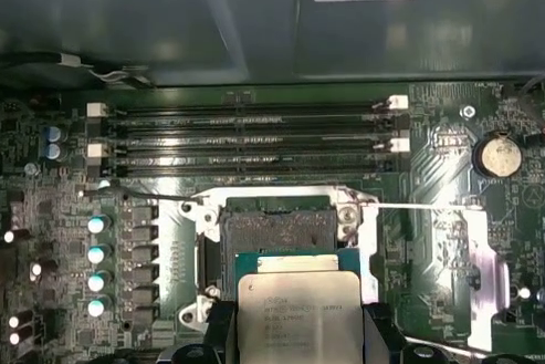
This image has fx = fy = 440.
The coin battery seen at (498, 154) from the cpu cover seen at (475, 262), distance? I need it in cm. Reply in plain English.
They're about 6.7 cm apart.
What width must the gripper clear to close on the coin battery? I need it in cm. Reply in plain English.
I'd say 2.4 cm.
